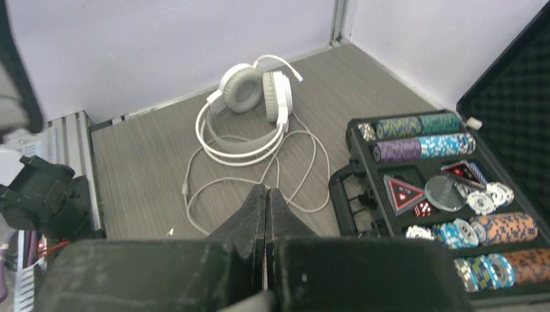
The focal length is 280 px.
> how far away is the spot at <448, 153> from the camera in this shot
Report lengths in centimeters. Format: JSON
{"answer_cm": 47.2}
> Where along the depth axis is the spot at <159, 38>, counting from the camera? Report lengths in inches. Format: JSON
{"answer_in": 25.1}
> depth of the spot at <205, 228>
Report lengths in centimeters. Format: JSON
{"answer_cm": 46.8}
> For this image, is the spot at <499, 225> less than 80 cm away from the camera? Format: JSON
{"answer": true}
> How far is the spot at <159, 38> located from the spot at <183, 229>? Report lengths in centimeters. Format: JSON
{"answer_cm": 44.0}
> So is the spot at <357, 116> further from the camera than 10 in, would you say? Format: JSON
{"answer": true}
